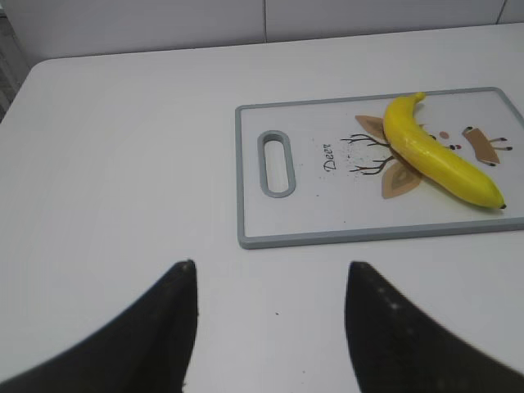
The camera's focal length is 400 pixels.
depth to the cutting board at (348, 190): 450 millimetres
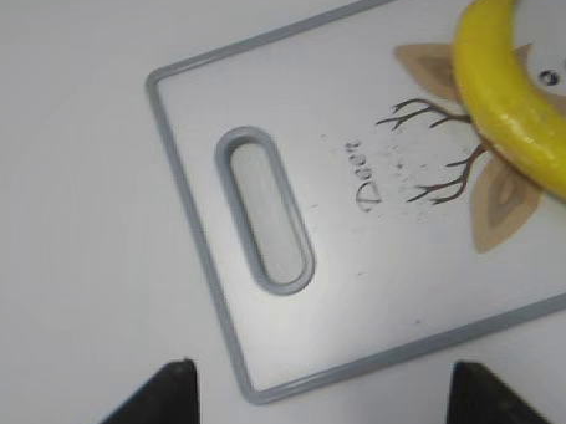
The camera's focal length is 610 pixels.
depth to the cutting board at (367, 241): 371 millimetres
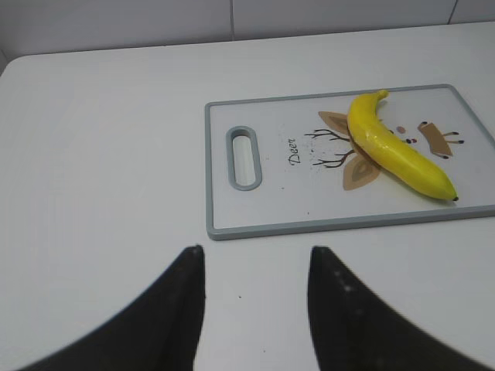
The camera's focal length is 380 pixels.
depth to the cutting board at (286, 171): 462 millimetres
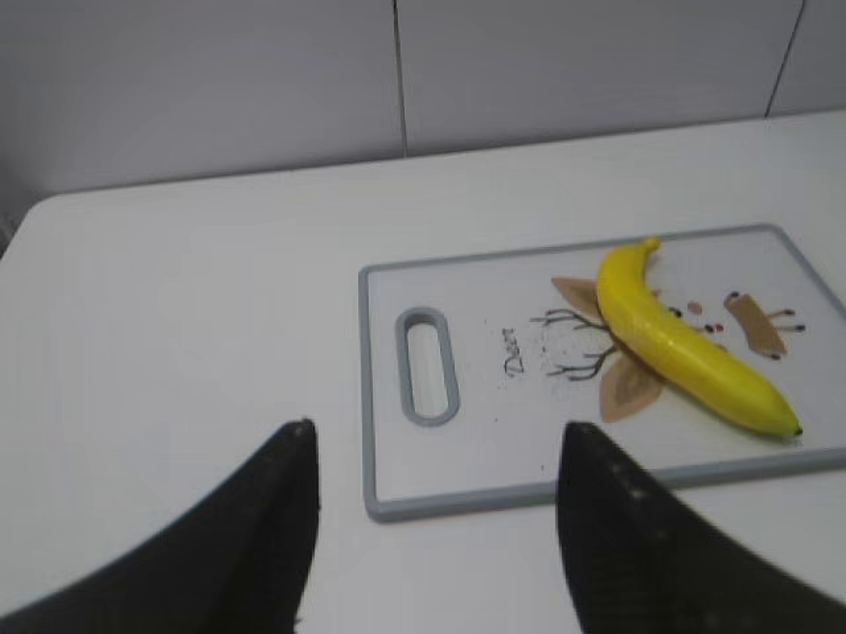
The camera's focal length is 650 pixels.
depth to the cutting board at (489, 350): 484 millimetres
